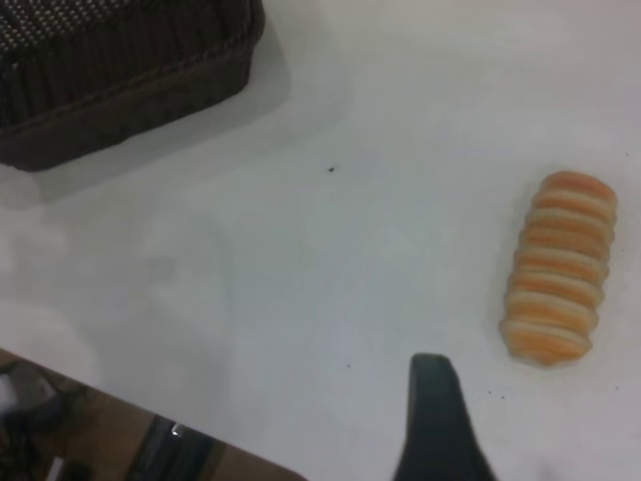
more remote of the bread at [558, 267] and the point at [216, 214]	point at [216, 214]
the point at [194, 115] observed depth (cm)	59
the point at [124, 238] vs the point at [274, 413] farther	point at [124, 238]
